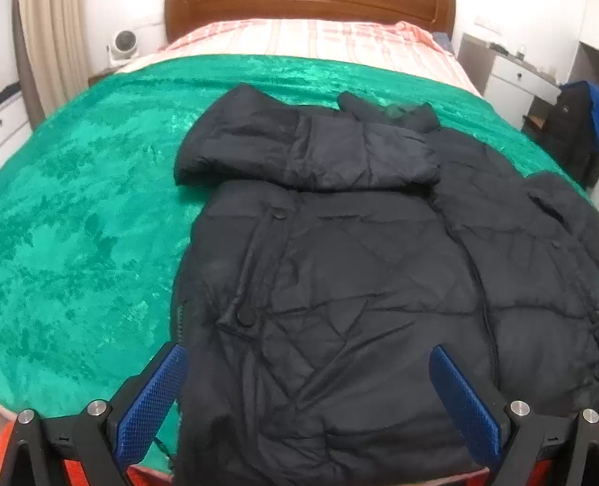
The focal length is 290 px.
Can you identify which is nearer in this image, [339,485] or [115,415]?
[115,415]

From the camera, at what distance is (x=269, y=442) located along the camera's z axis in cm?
15.7

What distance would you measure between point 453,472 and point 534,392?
0.314 feet

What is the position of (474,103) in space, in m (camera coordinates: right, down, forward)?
(0.643, -0.536, 0.863)

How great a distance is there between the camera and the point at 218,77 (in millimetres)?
695

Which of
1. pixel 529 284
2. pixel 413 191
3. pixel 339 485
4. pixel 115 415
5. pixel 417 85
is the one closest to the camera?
pixel 115 415

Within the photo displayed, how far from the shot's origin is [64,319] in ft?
0.71

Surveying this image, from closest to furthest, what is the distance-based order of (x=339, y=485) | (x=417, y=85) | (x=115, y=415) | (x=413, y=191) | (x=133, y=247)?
(x=115, y=415)
(x=339, y=485)
(x=133, y=247)
(x=413, y=191)
(x=417, y=85)

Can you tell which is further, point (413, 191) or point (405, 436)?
point (413, 191)

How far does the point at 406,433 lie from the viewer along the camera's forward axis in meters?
0.15

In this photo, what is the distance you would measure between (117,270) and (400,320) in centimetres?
27.1

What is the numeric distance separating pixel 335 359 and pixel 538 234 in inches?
11.97

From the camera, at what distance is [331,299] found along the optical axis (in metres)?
0.21

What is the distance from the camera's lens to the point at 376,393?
163mm

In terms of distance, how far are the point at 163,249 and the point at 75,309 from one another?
117 millimetres

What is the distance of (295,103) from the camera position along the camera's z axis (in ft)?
2.00

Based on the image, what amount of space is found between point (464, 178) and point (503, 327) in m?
0.25

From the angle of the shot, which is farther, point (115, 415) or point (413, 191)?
point (413, 191)

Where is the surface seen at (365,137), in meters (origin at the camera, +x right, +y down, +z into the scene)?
(0.092, -0.151, 0.389)

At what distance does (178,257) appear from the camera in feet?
0.91

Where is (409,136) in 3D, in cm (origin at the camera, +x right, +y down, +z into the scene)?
(15.8, -15.7, 38.6)

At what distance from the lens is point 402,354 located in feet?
0.57

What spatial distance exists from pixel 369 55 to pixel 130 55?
5.331 ft
